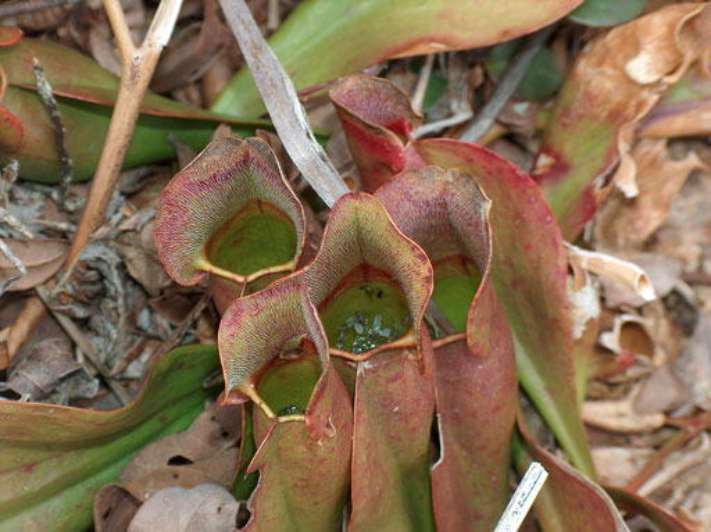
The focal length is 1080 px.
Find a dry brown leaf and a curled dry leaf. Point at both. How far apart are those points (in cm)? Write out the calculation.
Dry brown leaf: pixel (188, 456), depth ≈ 41.8 cm
Curled dry leaf: pixel (649, 197), depth ≈ 49.6 cm
Difference in the image plane ≈ 22.6 cm
Depth difference = 49.6 − 41.8 = 7.8 cm
Distance = √(difference in the image plane² + depth difference²) = √(22.6² + 7.8²) = 23.9 cm
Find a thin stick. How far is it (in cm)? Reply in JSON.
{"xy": [56, 129], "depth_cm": 41.6}
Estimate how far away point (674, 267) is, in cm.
49.7
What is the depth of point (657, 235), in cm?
50.4
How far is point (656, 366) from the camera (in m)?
0.486
